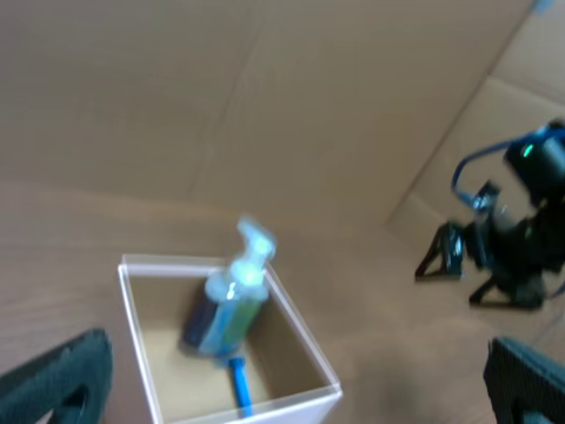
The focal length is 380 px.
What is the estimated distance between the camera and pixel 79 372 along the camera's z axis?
8.3cm

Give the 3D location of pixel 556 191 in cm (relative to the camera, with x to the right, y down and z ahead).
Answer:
(26.9, -2.0, 36.0)

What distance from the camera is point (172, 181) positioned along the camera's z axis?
73.5 centimetres

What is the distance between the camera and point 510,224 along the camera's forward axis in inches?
17.42

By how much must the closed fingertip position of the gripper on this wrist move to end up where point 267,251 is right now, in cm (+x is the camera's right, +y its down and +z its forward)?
(-1.9, 1.0, 33.3)

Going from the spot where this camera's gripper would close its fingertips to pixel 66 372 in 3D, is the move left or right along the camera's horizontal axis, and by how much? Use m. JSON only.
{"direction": "left", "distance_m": 0.047}

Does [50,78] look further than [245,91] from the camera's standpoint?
No

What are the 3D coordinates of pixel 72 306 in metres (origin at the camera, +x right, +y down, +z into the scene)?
(-0.244, 0.110, 0.454)

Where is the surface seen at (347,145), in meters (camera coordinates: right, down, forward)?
(0.155, -0.157, 0.900)

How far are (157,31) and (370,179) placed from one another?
0.634 m

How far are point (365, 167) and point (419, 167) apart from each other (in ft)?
0.705

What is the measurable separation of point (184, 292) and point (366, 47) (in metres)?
0.603

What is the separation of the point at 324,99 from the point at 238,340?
523 mm

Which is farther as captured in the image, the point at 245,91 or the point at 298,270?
the point at 298,270

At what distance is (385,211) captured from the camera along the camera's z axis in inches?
44.42

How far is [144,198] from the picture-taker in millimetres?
721

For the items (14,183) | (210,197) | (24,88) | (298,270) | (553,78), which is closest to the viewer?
(24,88)

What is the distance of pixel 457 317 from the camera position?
87.4 cm

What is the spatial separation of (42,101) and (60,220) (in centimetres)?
17.1

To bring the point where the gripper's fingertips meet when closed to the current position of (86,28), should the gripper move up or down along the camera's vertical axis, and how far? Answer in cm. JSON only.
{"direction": "up", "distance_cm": 28.4}

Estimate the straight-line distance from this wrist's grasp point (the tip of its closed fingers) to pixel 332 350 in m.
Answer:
0.529

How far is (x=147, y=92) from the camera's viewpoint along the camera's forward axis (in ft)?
2.026

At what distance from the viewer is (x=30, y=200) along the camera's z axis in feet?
1.896

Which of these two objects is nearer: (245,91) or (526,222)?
(526,222)

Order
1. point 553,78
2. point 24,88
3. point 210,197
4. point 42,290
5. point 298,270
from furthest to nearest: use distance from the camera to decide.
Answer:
point 553,78 > point 210,197 > point 298,270 > point 24,88 > point 42,290

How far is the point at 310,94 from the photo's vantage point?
2.527 ft

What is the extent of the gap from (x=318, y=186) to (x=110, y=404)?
67.6 cm
